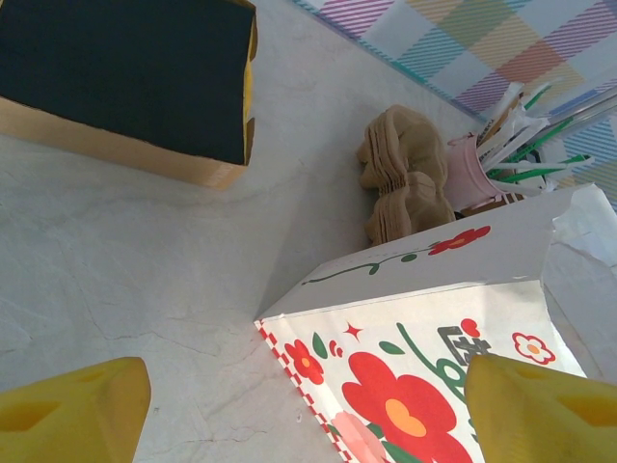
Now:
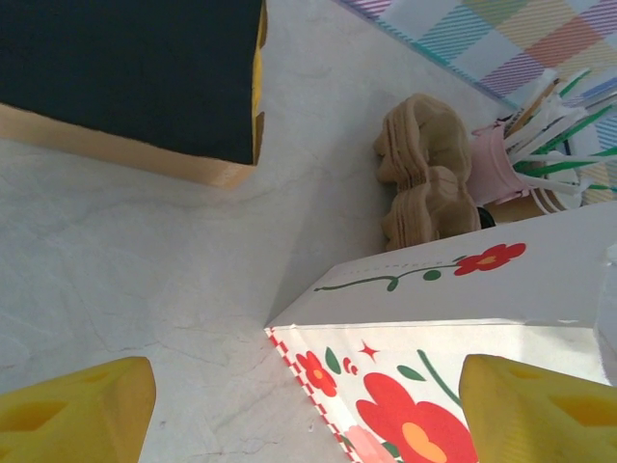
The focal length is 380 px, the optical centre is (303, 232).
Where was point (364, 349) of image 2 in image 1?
[349, 329]
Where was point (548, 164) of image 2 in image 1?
[518, 172]
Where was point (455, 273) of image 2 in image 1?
[429, 254]
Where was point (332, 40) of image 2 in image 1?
[317, 56]
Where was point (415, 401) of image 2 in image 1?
[396, 376]
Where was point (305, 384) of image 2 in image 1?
[293, 375]
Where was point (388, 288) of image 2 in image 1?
[370, 273]
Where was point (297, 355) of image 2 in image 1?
[285, 345]
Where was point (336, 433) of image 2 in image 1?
[324, 423]
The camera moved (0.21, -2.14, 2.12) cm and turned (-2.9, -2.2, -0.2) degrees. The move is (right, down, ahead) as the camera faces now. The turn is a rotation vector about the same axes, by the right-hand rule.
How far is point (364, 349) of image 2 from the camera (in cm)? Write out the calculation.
Match in image 1: (349, 329)
Lens distortion: small
Without the rotation = (349, 329) rotated by (2.9, 2.2, 0.2) degrees = (363, 309)
Disparity in y = 309 - 349 = -40 px
Pixels from centre = 309 - 232 = 77 px
Depth = (focal length × move down - pixels from centre × move ahead) / disparity = (380 × (-2.14) - 77 × 2.12) / (-40) = (-813.2 - 163.24) / (-40) = -976.44 / (-40) = 24.4 cm
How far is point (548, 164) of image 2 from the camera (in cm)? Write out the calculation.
Match in image 1: (518, 172)
Lens distortion: small
Without the rotation = (518, 172) rotated by (2.9, 2.2, 0.2) degrees = (540, 151)
Disparity in y = 151 - 164 = -13 px
Pixels from centre = 151 - 232 = -81 px
Depth = (focal length × move down - pixels from centre × move ahead) / disparity = (380 × (-2.14) - (-81) × 2.12) / (-13) = (-813.2 - (-171.72)) / (-13) = -641.48 / (-13) = 49.3 cm
